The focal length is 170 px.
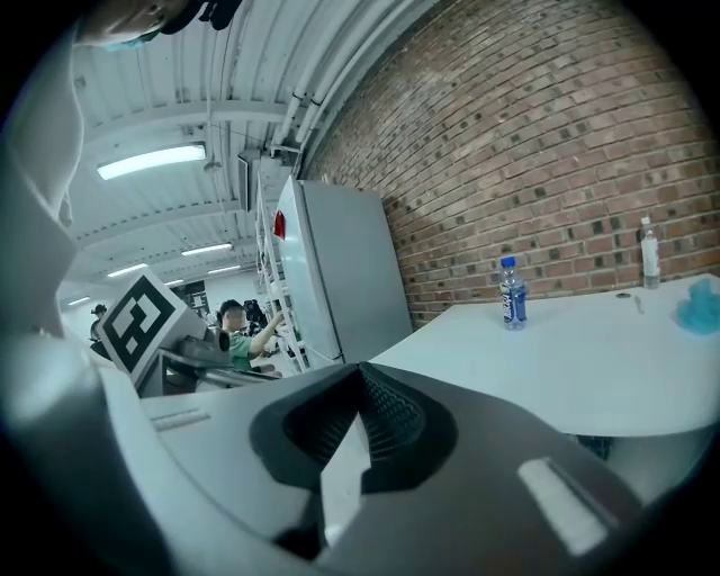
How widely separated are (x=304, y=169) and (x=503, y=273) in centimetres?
232.1

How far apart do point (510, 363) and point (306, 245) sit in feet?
2.50

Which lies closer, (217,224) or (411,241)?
(411,241)

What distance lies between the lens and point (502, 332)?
16.19 inches

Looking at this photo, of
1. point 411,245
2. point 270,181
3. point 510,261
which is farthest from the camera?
point 270,181

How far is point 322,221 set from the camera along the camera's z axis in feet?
2.45

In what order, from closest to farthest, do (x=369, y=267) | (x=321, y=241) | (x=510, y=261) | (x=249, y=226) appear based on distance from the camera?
(x=510, y=261) < (x=321, y=241) < (x=369, y=267) < (x=249, y=226)

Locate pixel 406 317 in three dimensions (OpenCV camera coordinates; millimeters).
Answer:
(262, 226, 992)

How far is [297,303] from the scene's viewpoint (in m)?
0.93

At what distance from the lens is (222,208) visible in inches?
85.00

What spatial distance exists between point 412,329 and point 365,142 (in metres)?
1.33

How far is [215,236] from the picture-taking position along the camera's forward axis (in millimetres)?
3064

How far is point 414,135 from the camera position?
75.8 centimetres

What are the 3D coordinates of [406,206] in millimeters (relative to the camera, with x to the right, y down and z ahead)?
(255, -427, 934)

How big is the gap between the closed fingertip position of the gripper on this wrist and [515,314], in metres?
0.51

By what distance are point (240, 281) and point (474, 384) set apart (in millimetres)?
4786

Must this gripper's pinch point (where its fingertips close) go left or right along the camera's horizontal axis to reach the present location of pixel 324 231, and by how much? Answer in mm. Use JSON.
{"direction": "left", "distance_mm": 165}

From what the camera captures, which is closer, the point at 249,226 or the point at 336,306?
the point at 336,306

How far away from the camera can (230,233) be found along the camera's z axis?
3170mm

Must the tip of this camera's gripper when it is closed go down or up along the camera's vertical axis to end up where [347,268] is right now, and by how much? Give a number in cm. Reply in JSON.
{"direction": "up", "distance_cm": 10.7}

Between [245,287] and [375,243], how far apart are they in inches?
164.96

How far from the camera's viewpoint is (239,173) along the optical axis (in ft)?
5.17

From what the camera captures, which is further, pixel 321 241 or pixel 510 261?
pixel 321 241

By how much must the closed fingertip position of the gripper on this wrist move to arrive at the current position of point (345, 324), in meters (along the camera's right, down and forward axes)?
(-0.068, 0.147, 0.643)

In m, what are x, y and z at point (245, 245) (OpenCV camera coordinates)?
(-2.718, -0.794, 3.504)

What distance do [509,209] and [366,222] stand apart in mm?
675

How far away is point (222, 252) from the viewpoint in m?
3.23
